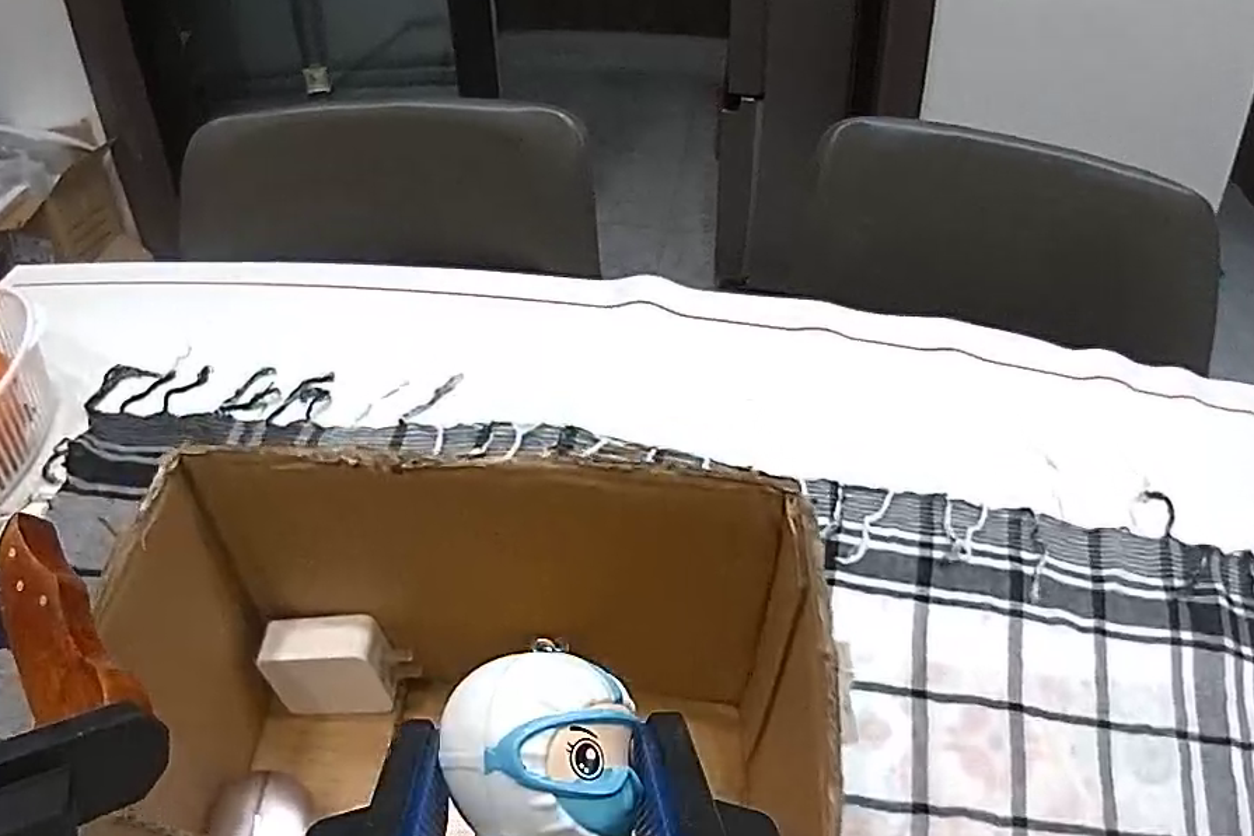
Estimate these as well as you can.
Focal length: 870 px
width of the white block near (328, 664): 63 mm
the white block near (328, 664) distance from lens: 357 mm
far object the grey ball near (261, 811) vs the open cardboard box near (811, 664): The grey ball
